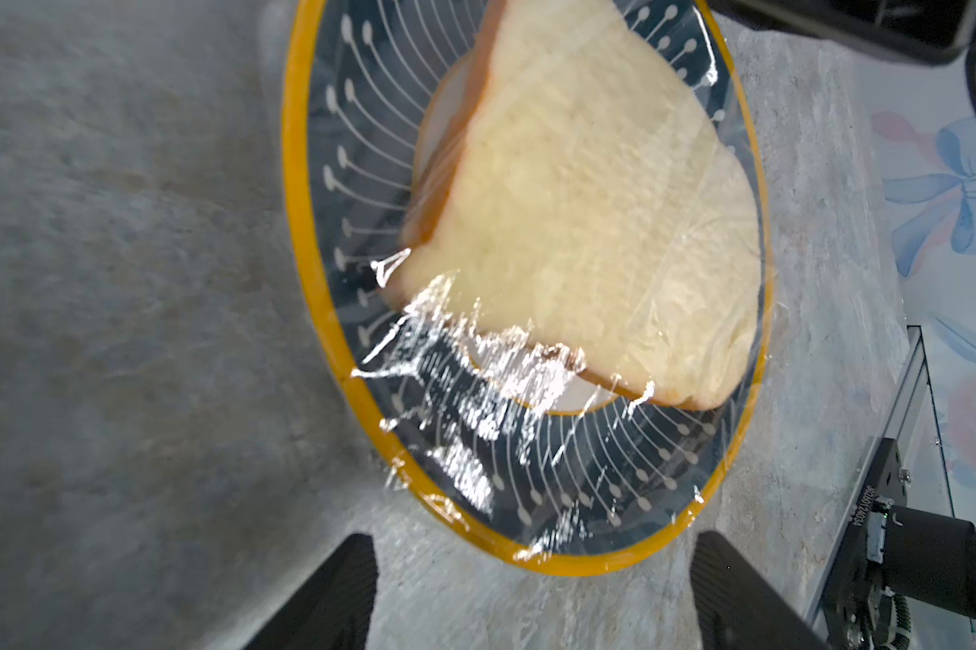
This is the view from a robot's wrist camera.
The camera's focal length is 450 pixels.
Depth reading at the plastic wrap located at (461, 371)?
10.4 cm.
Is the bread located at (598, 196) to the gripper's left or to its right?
Right.
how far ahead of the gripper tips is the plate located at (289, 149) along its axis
2.2 cm.
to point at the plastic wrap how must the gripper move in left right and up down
Left: 1.8 cm, then up: 2.6 cm.
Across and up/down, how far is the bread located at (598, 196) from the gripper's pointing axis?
Right: 1.7 cm, then up: 5.4 cm.
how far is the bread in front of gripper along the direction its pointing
6.0 cm.
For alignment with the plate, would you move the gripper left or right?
Left.
